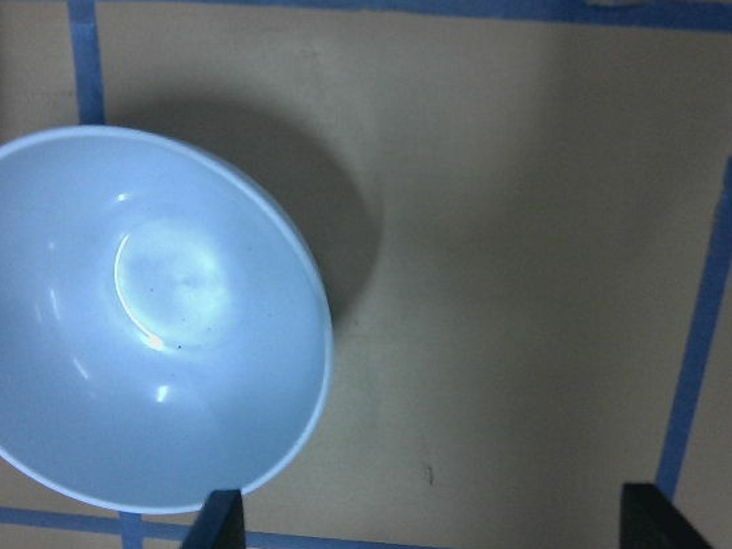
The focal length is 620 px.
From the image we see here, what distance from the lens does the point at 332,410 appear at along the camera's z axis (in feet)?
0.93

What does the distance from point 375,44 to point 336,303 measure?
0.344ft

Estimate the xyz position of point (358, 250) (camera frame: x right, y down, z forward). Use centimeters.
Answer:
(-0.3, -1.0, 25.5)

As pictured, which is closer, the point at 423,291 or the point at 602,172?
the point at 602,172

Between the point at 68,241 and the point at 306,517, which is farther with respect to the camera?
the point at 306,517

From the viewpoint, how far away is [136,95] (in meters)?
0.24

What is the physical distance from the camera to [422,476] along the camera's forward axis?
294 millimetres

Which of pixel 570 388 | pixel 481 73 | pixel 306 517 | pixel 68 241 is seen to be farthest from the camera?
pixel 306 517

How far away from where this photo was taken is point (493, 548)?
306mm

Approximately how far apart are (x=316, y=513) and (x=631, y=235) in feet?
0.65

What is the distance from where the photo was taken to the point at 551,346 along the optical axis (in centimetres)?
26.3

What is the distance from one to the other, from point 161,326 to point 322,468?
10.1 cm

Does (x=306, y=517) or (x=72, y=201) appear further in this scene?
(x=306, y=517)

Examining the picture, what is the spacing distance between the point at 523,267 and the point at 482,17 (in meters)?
0.10

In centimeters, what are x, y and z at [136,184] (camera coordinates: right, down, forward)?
(-8.7, -3.4, 23.8)

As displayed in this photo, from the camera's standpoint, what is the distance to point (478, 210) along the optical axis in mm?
244

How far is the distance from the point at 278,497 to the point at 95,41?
0.707ft

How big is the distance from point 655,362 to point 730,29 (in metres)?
0.13

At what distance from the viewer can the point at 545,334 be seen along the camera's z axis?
261 mm

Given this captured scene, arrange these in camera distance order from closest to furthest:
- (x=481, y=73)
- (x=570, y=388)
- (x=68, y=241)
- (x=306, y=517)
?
(x=481, y=73), (x=68, y=241), (x=570, y=388), (x=306, y=517)

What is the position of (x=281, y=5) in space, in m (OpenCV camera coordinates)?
(-0.030, -0.095, 0.222)

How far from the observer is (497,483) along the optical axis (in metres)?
0.29

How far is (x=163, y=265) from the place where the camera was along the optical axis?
0.26 metres
